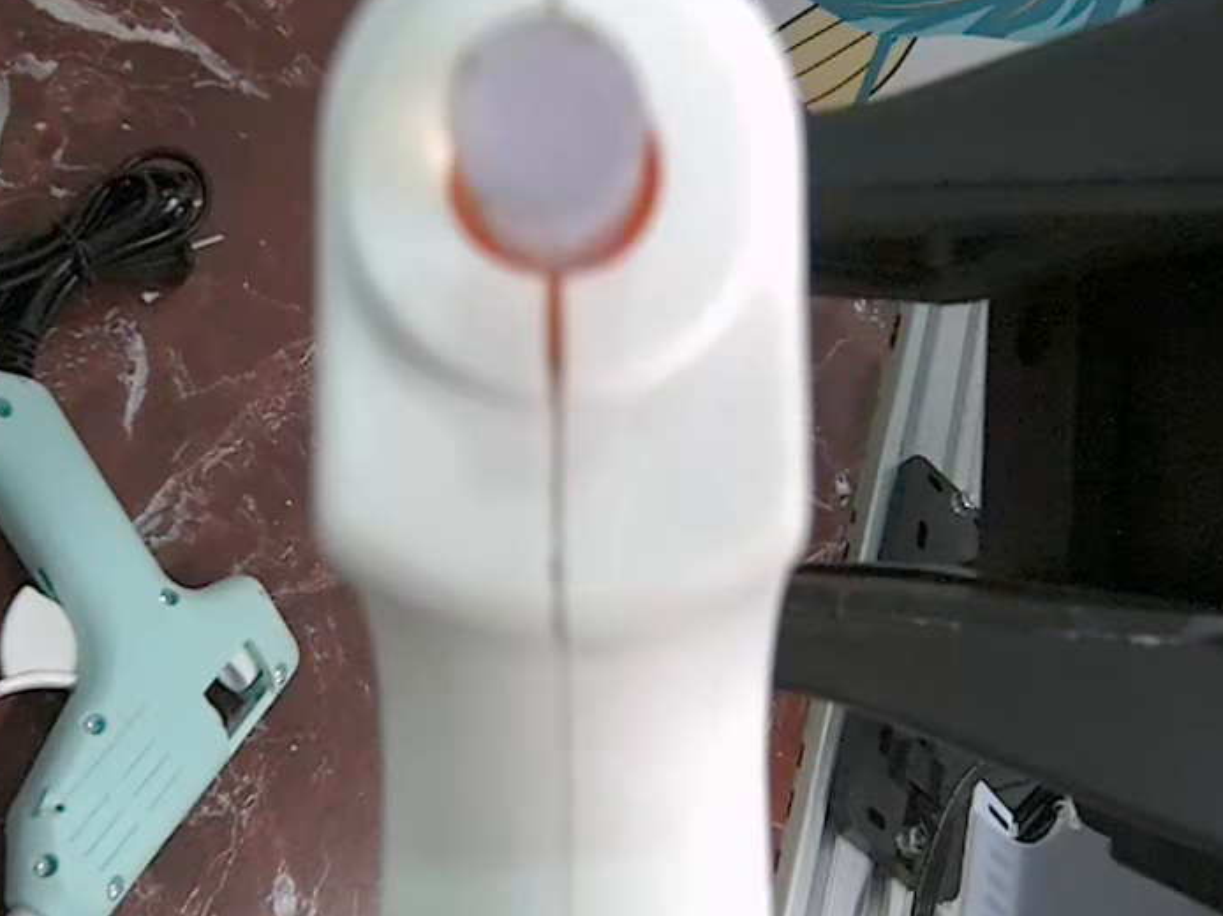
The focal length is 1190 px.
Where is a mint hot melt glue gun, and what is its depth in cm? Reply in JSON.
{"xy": [173, 661], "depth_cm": 32.1}
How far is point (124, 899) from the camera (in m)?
0.297
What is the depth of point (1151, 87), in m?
0.102
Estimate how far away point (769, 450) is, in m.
0.059
